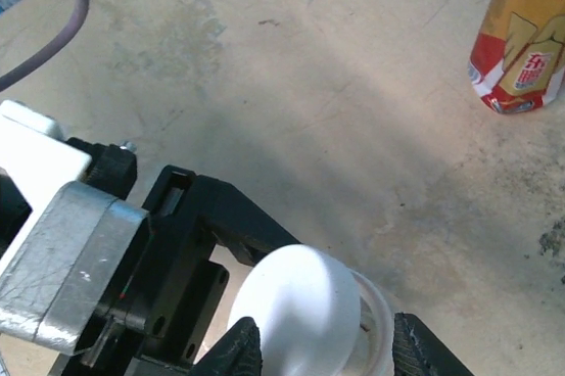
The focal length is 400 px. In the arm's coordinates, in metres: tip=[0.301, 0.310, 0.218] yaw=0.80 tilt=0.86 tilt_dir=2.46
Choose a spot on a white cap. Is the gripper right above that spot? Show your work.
White cap: at (302, 326)
Spot straight below the gripper: (329, 336)
Offset right in the picture ≈ -0.006 m
Offset up in the picture ≈ 0.002 m
Picture right, in the arm's axes = (cos(yaw), sin(yaw)) = (cos(0.80), sin(0.80)) = (0.697, 0.717)
Picture up, in the arm's axes = (-sin(yaw), cos(yaw)) = (-0.717, 0.697)
Move = offset right × picture right + offset up × picture up = -0.006 × (0.697, 0.717) + 0.002 × (-0.717, 0.697) = (-0.006, -0.003) m
Goal = tip + move = (0.301, 0.310) + (-0.006, -0.003) = (0.295, 0.307) m
Length of the move = √((-0.006)² + (-0.003)²) = 0.007 m
Lined up (within 0.02 m)? 0.007 < 0.02, so yes
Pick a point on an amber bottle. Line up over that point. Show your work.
Amber bottle: at (536, 40)
Spot straight below the gripper: (329, 336)
Offset right in the picture ≈ 0.124 m
Offset up in the picture ≈ 0.183 m
Picture right, in the arm's axes = (cos(yaw), sin(yaw)) = (cos(0.80), sin(0.80)) = (0.697, 0.717)
Picture up, in the arm's axes = (-sin(yaw), cos(yaw)) = (-0.717, 0.697)
Move = offset right × picture right + offset up × picture up = 0.124 × (0.697, 0.717) + 0.183 × (-0.717, 0.697) = (-0.045, 0.216) m
Goal = tip + move = (0.301, 0.310) + (-0.045, 0.216) = (0.256, 0.526) m
Length of the move = √((-0.045)² + 0.216²) = 0.221 m
Lined up to begin with (within 0.02 m)? 0.221 ≥ 0.02, so no
